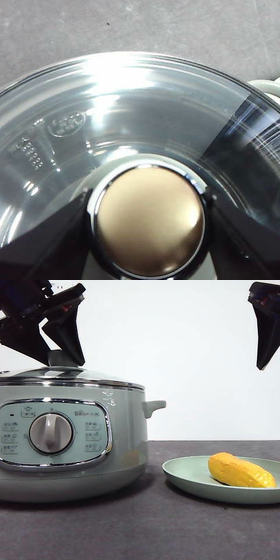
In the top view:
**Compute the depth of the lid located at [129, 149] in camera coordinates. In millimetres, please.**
~234 mm

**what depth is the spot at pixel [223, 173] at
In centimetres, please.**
~22.6 cm

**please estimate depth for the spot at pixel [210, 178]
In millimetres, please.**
~228 mm

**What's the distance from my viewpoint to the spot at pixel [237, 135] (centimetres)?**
~21.2 cm

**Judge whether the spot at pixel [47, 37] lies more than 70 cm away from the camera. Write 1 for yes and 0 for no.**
0

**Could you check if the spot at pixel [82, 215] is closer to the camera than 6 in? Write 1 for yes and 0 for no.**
1

